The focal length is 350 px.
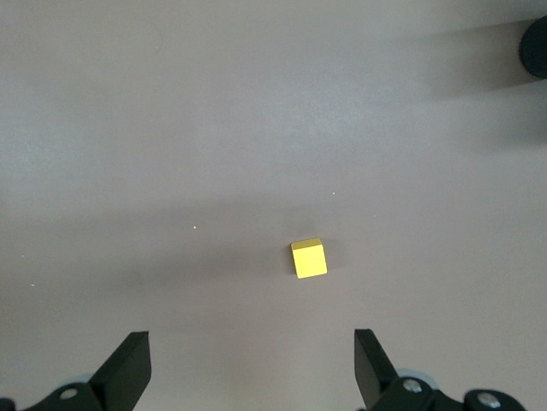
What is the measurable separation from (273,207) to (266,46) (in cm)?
26.3

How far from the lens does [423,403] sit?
0.315 feet

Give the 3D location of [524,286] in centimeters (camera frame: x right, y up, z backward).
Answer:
(45.5, -14.7, -62.0)

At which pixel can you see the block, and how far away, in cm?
(309, 259), 56.4 cm

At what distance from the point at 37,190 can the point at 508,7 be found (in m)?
0.835

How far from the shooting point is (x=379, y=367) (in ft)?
0.382

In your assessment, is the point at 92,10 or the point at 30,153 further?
the point at 30,153

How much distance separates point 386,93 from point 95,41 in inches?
18.92

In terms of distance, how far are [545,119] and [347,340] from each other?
51.0 cm

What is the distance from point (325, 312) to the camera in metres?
0.632

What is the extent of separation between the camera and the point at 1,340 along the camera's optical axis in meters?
0.647

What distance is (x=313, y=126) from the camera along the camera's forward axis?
1.902ft

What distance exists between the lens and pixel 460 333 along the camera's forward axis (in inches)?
25.01

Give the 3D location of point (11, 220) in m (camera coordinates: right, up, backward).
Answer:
(-0.463, -0.027, -0.610)

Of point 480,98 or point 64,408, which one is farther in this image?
point 480,98

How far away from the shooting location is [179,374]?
65.5 centimetres

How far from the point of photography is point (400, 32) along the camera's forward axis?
21.84 inches
